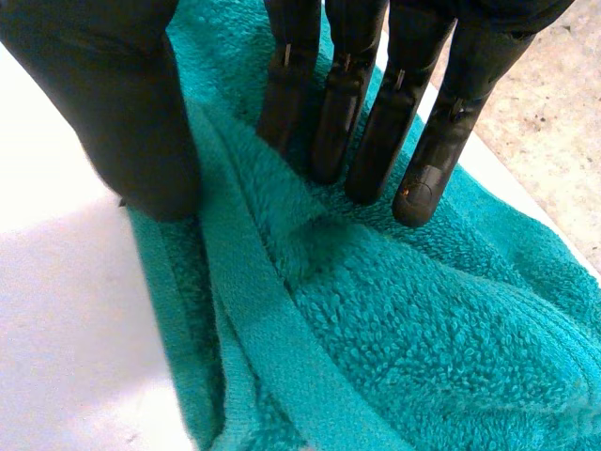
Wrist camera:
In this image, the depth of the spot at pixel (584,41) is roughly 48.2 cm.
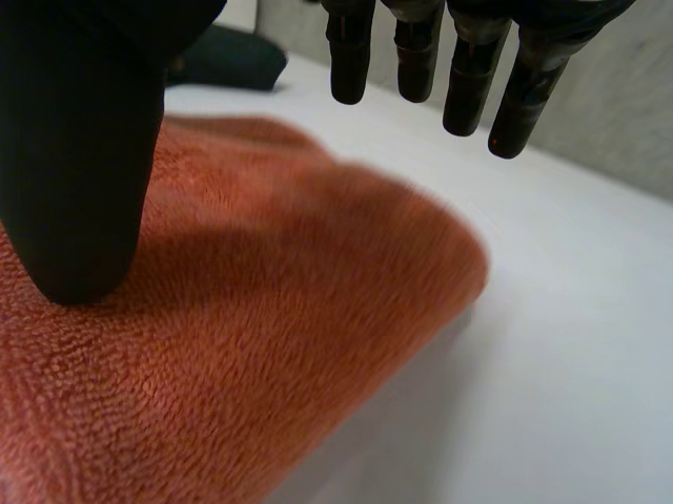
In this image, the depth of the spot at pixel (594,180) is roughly 52.5 cm.
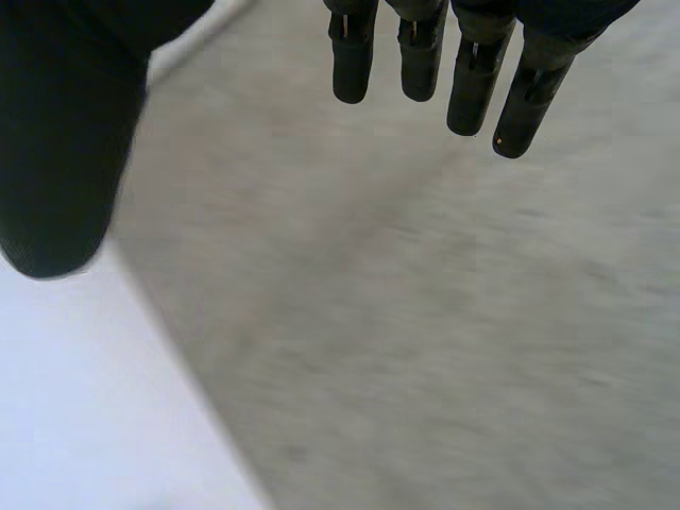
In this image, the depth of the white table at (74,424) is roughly 39.4 cm.
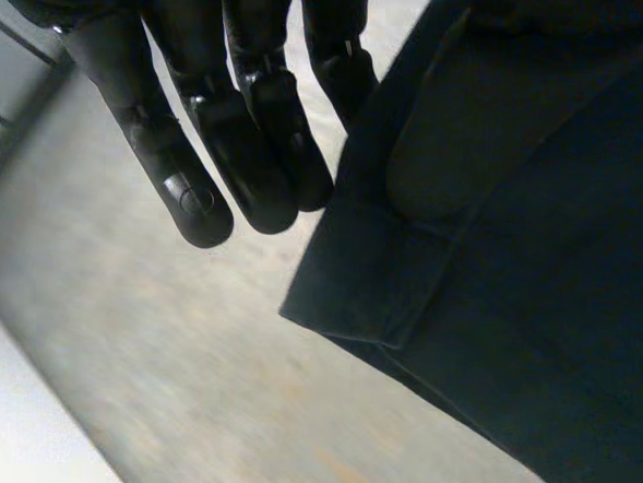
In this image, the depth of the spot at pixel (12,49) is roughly 107.4 cm.
